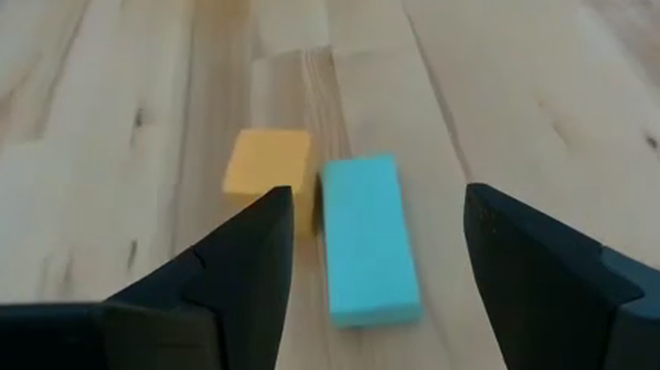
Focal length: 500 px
Would a 12 cm advance of the TCP along its approach vector fall short of the blue bar at <369, 241>? Answer yes or no.
Answer:
no
Vertical misalignment, gripper frame, to the blue bar at <369, 241>: how much and which way?
Answer:
down 4.1 cm
Which way should the end effector shift to line up with the orange cube at <264, 166>, left or right?
Answer:
left
Report the distance the orange cube at <264, 166> lies ahead of the fingertips along the gripper's heading.
Answer:
6.7 cm
